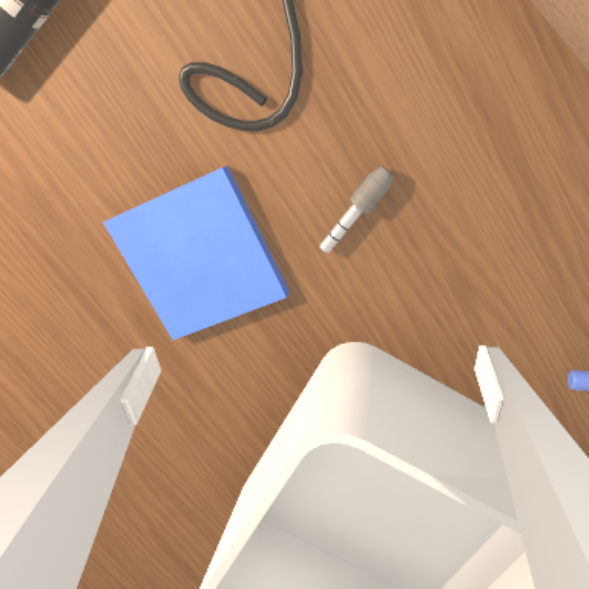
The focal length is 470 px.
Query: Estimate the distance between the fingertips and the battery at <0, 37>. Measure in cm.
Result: 21.3
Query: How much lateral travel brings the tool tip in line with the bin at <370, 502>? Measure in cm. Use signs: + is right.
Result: 2.2
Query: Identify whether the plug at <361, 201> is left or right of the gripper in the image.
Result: right
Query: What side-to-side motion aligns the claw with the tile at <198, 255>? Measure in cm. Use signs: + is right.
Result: -7.1
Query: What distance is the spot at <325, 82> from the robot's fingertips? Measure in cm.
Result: 14.4
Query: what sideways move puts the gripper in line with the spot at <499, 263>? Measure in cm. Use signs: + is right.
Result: 8.8
